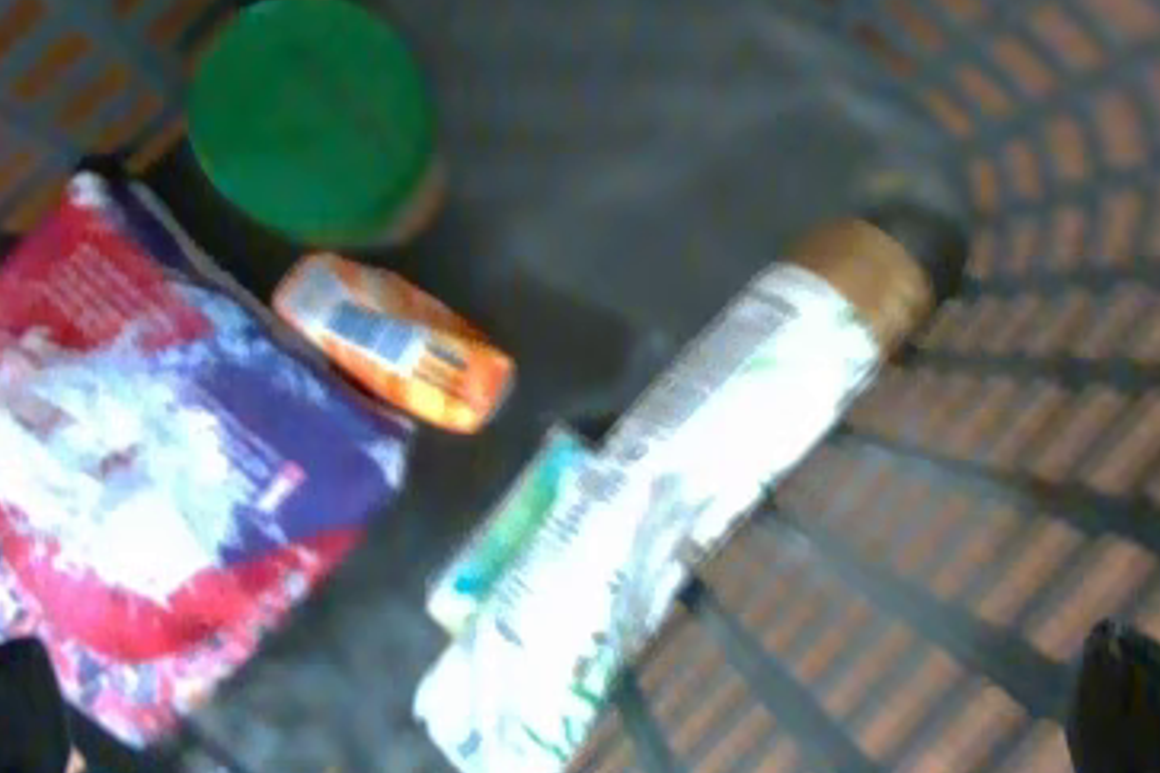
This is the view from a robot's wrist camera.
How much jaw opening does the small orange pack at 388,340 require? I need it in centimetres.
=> 3.5 centimetres.
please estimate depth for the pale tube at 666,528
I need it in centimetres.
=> 31.9 centimetres.
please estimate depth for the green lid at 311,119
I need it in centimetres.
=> 29.4 centimetres.
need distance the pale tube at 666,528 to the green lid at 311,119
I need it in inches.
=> 6.3 inches.
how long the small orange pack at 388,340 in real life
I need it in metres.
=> 0.076 metres.
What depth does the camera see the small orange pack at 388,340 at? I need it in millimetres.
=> 313 millimetres.
